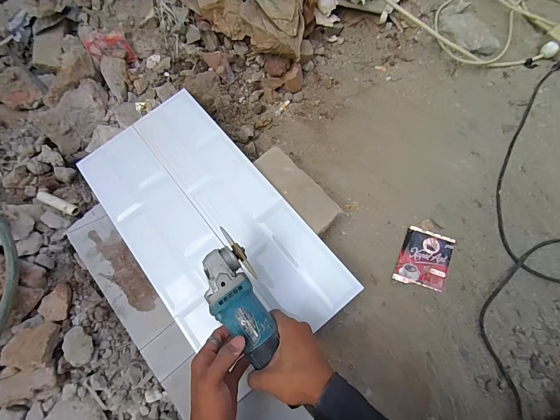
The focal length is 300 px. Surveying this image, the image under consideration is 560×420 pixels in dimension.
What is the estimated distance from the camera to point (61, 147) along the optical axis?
0.68m

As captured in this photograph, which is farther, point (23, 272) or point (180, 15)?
point (180, 15)

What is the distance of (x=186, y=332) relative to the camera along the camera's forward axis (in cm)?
52.5

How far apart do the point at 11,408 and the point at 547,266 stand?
39.30 inches

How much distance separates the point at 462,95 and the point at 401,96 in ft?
0.44

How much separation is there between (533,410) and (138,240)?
2.416ft

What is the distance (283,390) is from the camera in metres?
0.37

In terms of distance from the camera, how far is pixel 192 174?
62.5cm

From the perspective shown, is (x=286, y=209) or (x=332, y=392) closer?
(x=332, y=392)

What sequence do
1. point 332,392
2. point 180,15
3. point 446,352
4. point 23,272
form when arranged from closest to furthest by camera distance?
point 332,392 → point 446,352 → point 23,272 → point 180,15

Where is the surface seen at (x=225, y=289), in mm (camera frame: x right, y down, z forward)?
(-76, 111, 415)

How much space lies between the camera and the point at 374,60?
0.75 metres

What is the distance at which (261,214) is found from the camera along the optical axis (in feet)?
1.91

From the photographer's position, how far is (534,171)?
0.60m

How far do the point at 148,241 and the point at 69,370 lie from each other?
0.857 ft

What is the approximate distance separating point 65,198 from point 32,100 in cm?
28.9

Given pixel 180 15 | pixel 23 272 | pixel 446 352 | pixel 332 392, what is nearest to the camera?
pixel 332 392

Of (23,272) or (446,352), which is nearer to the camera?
(446,352)

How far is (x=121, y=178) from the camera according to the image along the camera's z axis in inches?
25.04

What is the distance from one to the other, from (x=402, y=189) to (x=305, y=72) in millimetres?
383

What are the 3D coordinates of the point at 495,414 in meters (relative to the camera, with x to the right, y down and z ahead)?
(0.344, 0.327, 0.473)

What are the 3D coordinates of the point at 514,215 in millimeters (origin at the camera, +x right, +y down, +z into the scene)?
(457, 11, 576)

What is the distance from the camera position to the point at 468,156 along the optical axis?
636 mm
